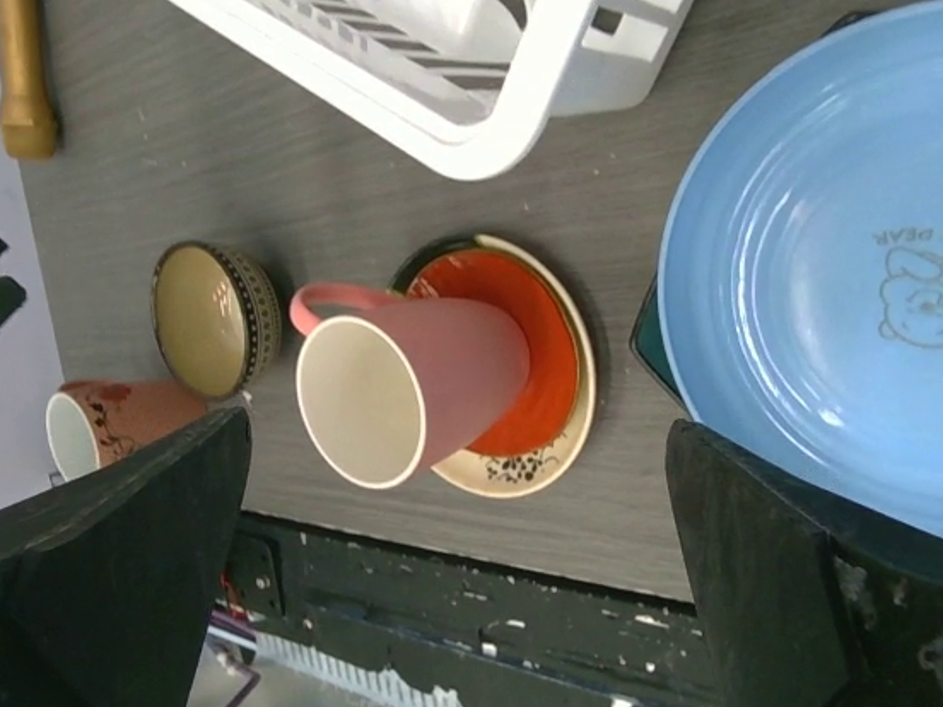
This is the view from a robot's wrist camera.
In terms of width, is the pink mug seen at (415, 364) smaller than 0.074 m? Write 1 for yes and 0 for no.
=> 0
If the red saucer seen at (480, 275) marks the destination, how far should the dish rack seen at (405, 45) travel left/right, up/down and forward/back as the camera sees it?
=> 0.03 m to the right / 0.09 m down / 0.09 m forward
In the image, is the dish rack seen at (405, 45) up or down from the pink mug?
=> up
